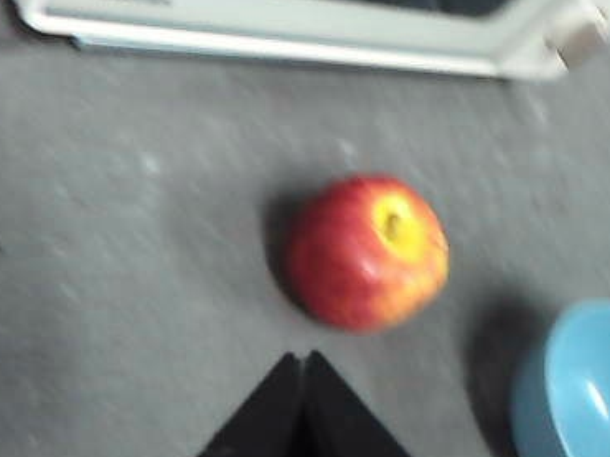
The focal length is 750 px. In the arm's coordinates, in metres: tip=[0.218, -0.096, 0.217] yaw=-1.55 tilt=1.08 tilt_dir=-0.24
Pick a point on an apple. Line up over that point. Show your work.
Apple: at (366, 253)
Spot straight below the gripper: below the image
Offset right in the image ≈ 0.098 m
Offset up in the image ≈ 0.134 m
Image right, in the arm's axes = (cos(yaw), sin(yaw)) = (cos(-1.55), sin(-1.55)) = (0.021, -1.000)
Image up, in the arm's axes = (-sin(yaw), cos(yaw)) = (1.000, 0.021)
Move = offset right × image right + offset up × image up = 0.098 × (0.021, -1.000) + 0.134 × (1.000, 0.021) = (0.136, -0.095) m
New position = tip + move = (0.218, -0.096) + (0.136, -0.095) = (0.354, -0.191) m
Length of the move = √(0.136² + (-0.095)²) = 0.166 m
Lined up already (within 0.02 m)? 0.166 ≥ 0.02, so no
